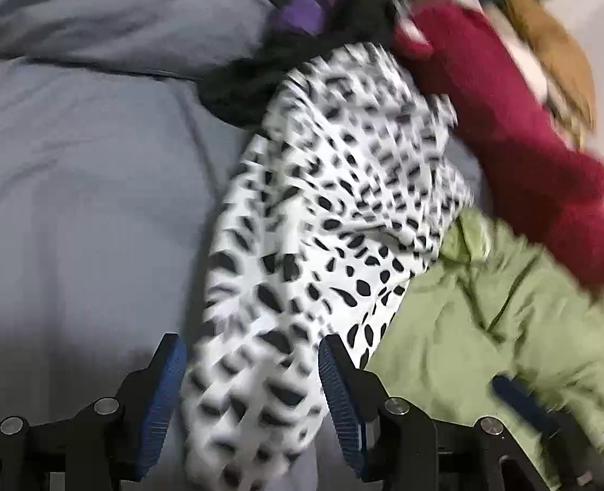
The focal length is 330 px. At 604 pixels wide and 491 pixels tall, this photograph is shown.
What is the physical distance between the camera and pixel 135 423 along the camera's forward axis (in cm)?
6.5

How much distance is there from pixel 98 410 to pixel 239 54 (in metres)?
0.287

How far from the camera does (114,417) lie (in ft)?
0.206

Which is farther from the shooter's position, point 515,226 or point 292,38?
point 515,226

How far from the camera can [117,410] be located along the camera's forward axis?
6.5 centimetres

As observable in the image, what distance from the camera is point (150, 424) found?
68mm

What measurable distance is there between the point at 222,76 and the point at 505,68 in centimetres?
38.0

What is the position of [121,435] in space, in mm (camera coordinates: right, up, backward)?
(-41, -46, -61)

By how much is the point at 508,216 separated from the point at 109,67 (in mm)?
551

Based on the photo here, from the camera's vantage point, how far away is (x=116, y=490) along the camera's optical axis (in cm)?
4.5

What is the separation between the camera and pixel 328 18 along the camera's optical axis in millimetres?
256

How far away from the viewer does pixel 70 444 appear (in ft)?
0.166

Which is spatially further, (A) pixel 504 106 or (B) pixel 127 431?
(A) pixel 504 106

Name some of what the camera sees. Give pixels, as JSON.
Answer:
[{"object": "grey bed sheet", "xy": [13, 211]}, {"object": "green garment", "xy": [499, 319]}]

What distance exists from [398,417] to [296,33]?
28.0cm

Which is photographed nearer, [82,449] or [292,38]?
[82,449]

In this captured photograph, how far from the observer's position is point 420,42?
367 millimetres

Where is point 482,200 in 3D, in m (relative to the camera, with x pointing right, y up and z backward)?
(0.274, 0.067, -0.446)
